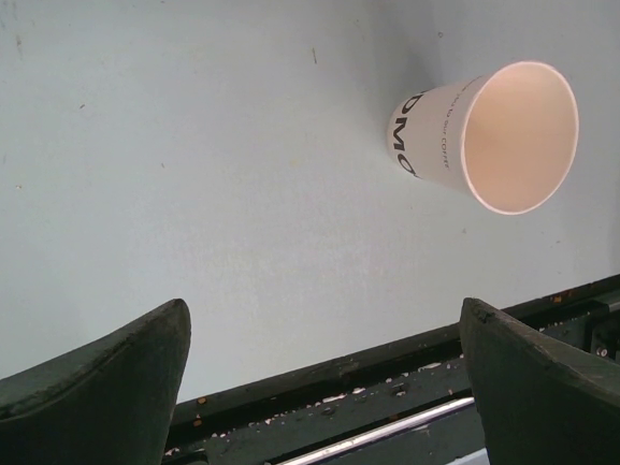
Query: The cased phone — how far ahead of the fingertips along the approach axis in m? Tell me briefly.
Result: I don't see the cased phone anywhere in the frame.
